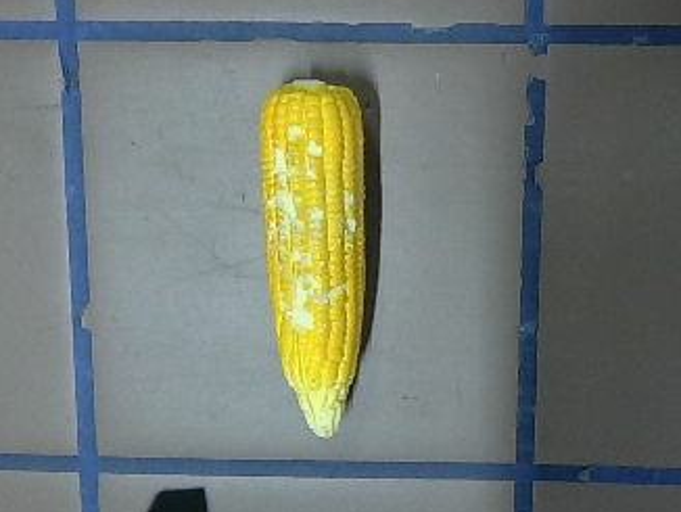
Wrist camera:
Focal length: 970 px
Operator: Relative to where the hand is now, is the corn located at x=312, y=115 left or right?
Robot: left
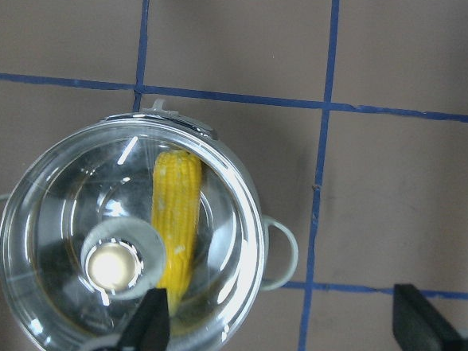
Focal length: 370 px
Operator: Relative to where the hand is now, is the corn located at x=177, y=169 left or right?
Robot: left
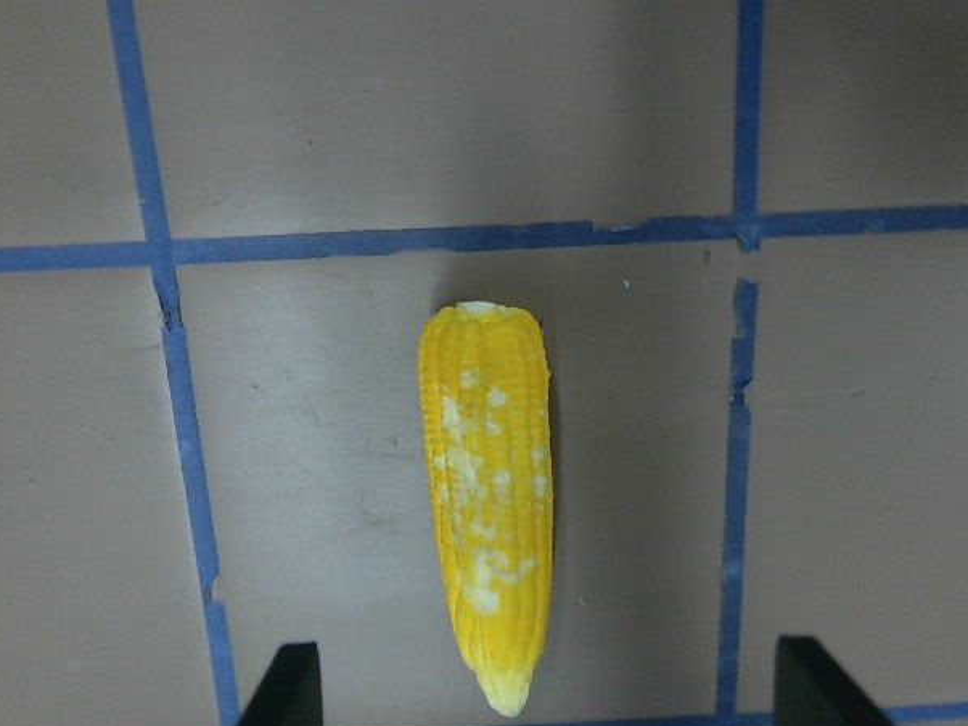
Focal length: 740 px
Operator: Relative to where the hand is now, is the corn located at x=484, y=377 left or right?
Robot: left
